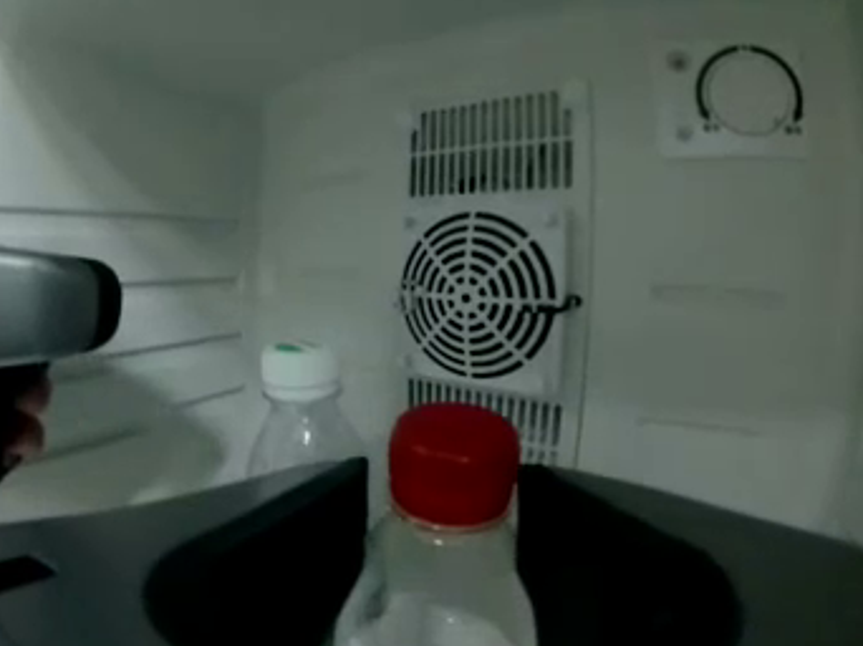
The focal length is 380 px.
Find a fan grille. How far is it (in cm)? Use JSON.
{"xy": [488, 288], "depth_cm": 17.2}
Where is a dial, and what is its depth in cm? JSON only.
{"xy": [750, 89], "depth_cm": 12.4}
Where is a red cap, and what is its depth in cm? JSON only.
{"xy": [455, 468], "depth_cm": 7.4}
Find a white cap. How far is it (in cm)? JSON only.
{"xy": [299, 369], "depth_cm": 13.7}
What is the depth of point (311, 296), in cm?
23.9
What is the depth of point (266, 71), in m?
0.209
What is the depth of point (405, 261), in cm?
19.8
